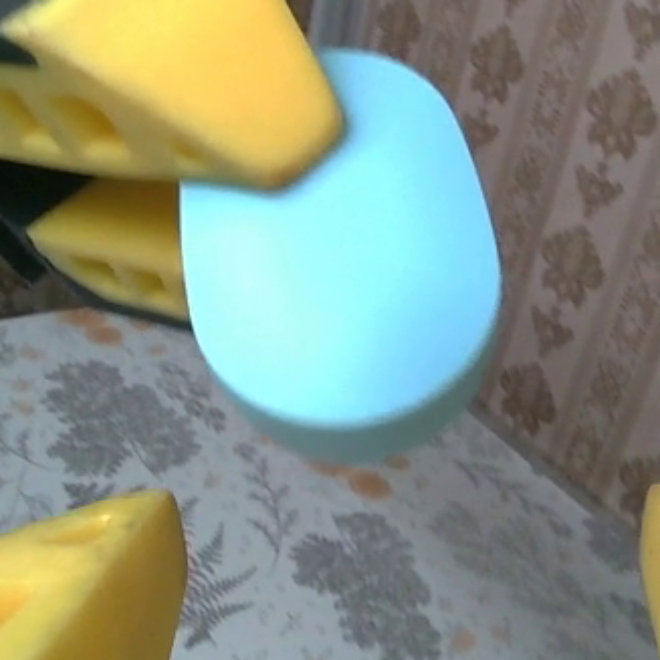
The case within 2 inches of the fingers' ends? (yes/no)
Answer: yes
